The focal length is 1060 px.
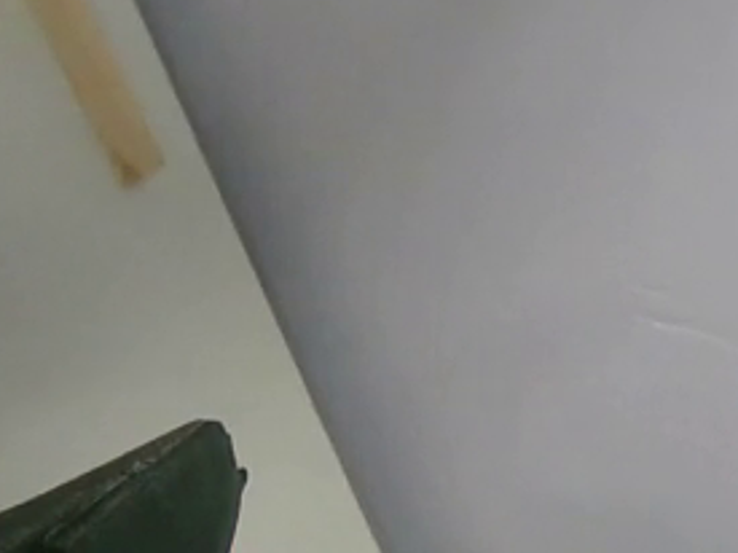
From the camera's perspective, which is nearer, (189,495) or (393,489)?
(189,495)

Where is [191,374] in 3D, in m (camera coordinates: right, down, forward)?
(-0.085, 0.049, 0.550)

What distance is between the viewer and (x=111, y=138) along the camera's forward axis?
0.584 meters

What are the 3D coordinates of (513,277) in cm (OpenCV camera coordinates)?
(7.6, 0.1, 55.0)

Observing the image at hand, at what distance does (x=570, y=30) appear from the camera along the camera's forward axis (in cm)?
50.9

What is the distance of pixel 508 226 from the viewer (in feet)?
1.796

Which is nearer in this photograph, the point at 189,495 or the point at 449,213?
the point at 189,495

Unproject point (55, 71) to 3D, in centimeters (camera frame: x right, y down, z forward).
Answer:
(-15.7, -10.5, 58.6)

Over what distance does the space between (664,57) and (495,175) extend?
0.366 ft

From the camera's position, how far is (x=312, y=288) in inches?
25.35

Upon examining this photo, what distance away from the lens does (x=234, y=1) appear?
65.3 centimetres

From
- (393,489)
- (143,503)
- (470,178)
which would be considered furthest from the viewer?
(393,489)

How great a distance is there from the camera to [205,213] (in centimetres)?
60.6

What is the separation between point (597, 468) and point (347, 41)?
27.0 cm

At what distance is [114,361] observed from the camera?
1.724ft

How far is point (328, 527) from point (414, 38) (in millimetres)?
260

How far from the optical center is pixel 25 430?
0.481 m

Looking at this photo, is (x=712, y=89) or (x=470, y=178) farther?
(x=470, y=178)

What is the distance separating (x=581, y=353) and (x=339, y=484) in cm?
14.9

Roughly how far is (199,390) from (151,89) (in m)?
0.182

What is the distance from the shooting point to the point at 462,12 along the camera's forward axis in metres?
0.548

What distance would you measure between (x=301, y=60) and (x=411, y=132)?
8.8 cm

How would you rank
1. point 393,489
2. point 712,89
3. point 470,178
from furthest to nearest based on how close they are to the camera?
point 393,489, point 470,178, point 712,89
